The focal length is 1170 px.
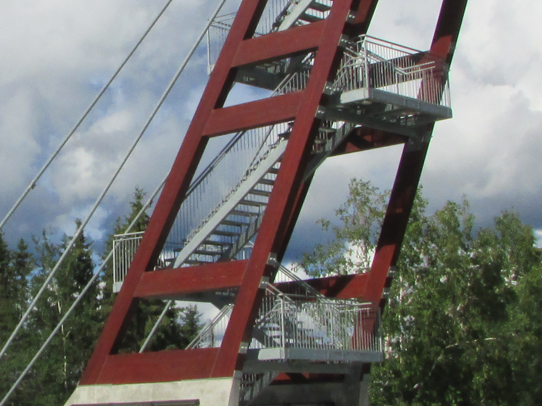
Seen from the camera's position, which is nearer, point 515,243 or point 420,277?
point 420,277

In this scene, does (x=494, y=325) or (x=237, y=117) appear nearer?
(x=237, y=117)

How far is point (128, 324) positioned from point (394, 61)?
755 centimetres

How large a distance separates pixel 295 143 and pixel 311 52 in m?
2.78

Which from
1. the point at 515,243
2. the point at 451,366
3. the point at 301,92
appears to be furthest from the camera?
the point at 515,243

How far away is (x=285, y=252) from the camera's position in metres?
24.6

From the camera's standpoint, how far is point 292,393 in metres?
25.6

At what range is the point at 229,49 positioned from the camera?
2375 centimetres

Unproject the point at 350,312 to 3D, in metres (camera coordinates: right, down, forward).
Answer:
(1.51, 2.14, 23.36)

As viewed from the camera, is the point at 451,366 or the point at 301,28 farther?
the point at 451,366

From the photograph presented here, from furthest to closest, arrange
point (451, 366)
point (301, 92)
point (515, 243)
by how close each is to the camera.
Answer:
point (515, 243) → point (451, 366) → point (301, 92)

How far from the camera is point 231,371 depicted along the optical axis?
2151 centimetres

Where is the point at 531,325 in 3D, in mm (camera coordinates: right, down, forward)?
(8487, 4028, 40647)

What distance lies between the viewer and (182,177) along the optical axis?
23.6m

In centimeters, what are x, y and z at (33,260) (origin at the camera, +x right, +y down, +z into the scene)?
(-1257, 305, 6105)

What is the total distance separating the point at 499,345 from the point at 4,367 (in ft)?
90.7

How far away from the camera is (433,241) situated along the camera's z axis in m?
36.8

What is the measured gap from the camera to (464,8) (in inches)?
986

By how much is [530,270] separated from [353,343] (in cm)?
2205

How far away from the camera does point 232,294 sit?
2400cm

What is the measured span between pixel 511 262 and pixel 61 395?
21.9m

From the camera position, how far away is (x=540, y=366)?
4228 cm

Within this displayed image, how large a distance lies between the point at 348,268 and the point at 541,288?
1104cm
